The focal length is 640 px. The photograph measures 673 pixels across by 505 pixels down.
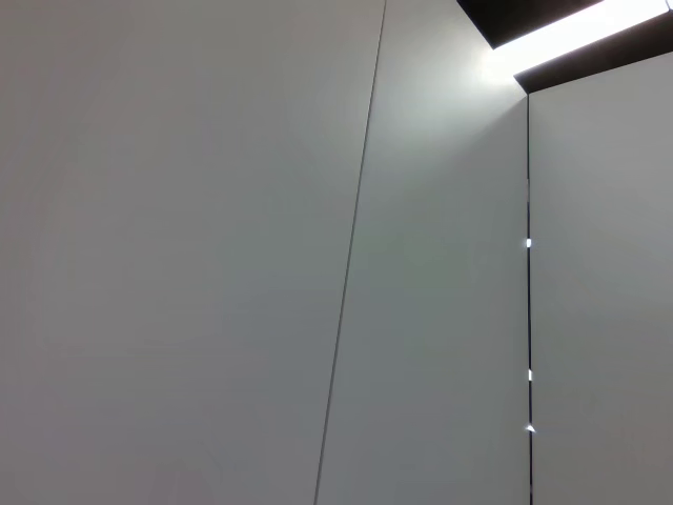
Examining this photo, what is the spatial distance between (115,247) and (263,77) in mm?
221

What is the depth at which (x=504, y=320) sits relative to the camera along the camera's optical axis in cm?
90.6

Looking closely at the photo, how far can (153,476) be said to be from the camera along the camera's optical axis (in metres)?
0.400

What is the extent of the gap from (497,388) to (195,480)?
1.730 feet

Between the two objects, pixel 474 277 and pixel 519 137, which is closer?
pixel 474 277

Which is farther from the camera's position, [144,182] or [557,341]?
[557,341]

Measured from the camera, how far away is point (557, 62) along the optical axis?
9.877ft

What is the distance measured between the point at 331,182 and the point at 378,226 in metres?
0.086

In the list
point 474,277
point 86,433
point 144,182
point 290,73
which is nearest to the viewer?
point 86,433

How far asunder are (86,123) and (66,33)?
0.058 metres

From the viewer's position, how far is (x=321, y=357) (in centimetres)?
55.4

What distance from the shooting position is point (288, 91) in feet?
1.892

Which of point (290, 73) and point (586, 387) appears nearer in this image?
point (290, 73)

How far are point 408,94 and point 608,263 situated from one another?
0.400m

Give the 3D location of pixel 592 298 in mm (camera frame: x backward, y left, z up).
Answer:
(-923, -376, -61)

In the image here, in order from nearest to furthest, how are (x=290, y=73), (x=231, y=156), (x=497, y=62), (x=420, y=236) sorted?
1. (x=231, y=156)
2. (x=290, y=73)
3. (x=420, y=236)
4. (x=497, y=62)

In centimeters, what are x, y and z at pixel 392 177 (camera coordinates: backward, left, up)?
(-71.1, -7.0, 8.7)

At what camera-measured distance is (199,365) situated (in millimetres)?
443

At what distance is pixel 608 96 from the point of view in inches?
41.08

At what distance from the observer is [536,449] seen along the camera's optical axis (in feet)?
2.921

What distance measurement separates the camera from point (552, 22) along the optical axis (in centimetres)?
278.3

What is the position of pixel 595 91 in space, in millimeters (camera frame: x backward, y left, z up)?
(-1065, -438, 271)

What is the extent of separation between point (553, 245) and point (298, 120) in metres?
0.579
